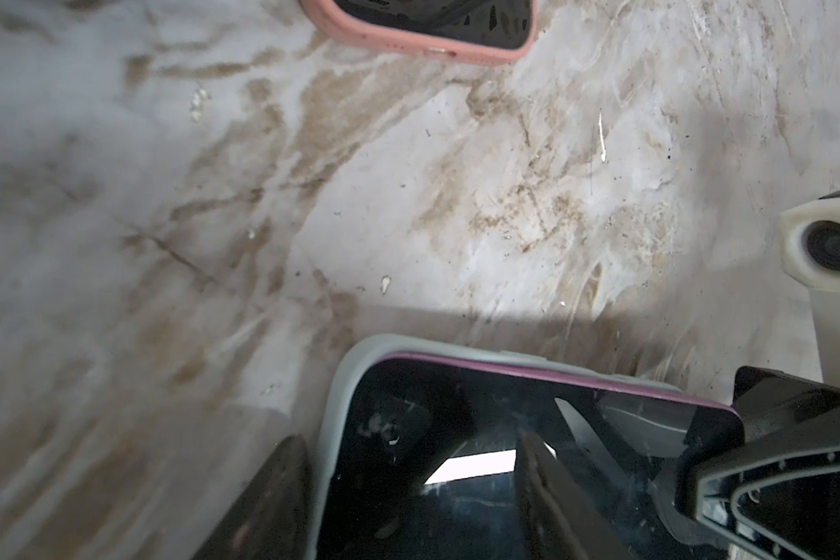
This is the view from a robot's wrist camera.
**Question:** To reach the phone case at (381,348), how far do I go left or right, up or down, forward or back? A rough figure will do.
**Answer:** left by 1 centimetre, then up by 2 centimetres, then forward by 2 centimetres

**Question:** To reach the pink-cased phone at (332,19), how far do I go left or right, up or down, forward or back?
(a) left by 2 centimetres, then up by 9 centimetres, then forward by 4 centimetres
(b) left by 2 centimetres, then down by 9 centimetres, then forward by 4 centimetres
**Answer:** (a)

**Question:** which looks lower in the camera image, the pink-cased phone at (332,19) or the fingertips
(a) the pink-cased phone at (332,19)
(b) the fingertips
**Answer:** (b)

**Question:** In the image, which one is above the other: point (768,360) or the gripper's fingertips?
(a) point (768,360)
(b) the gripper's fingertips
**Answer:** (a)

